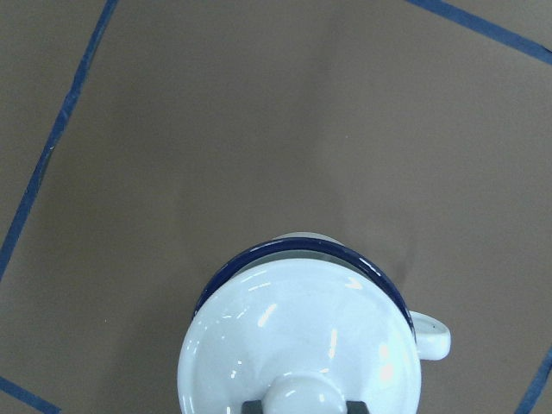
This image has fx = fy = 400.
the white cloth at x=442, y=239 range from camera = not in the image
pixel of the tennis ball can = not in view
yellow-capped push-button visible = nope
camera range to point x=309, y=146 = 28.5cm
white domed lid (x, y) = x=293, y=337
